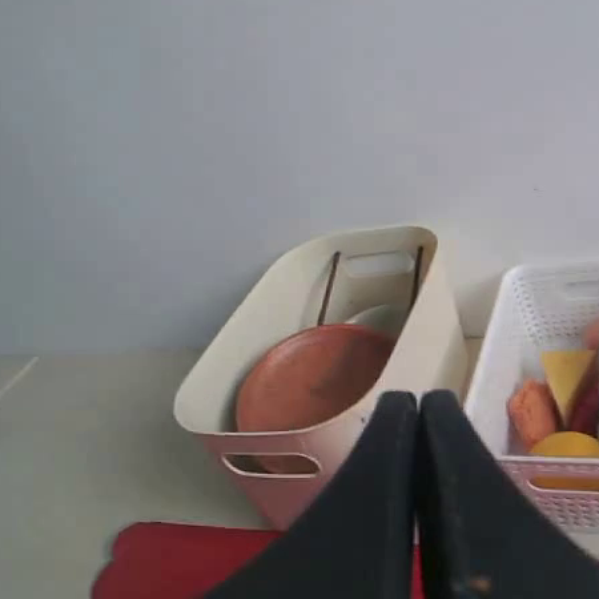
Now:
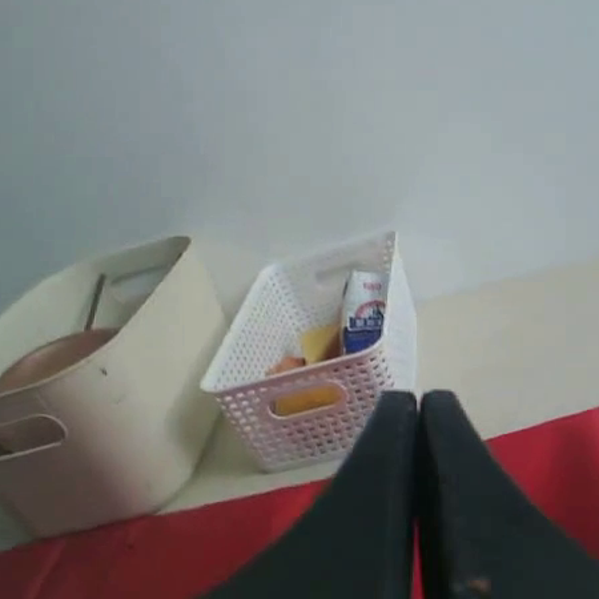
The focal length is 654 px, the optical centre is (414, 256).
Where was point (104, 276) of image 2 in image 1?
[339, 254]
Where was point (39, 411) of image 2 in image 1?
[300, 452]
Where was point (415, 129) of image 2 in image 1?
out of view
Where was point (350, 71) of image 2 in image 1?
out of view
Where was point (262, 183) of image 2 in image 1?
[519, 184]
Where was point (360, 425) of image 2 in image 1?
out of view
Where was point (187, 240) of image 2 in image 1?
[430, 235]
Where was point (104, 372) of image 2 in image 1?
[363, 419]
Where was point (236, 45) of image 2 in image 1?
[517, 34]
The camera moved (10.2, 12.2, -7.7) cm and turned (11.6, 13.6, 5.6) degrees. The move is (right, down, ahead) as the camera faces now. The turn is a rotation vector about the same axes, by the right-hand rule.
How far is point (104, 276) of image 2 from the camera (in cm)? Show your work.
In image 1: (339, 254)
Lens distortion: small
Corrected for the turn = (339, 254) rotated by (-11.6, -13.6, -5.6) degrees = (177, 409)
Shift in y = 409 - 276 = 133 px
Pixels from centre = 409 - 256 = 153 px
Depth = (focal length × move down - pixels from centre × move ahead) / shift = (654 × 12.2 - 153 × (-7.7)) / 133 = (7978.8 - (-1178.1)) / 133 = 9156.9 / 133 = 68.8 cm
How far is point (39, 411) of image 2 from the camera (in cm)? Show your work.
In image 1: (300, 452)
Lens distortion: small
Corrected for the turn = (300, 452) rotated by (-11.6, -13.6, -5.6) degrees = (141, 651)
Shift in y = 651 - 411 = 240 px
Pixels from centre = 651 - 256 = 395 px
Depth = (focal length × move down - pixels from centre × move ahead) / shift = (654 × 12.2 - 395 × (-7.7)) / 240 = (7978.8 - (-3041.5)) / 240 = 11020.3 / 240 = 45.9 cm
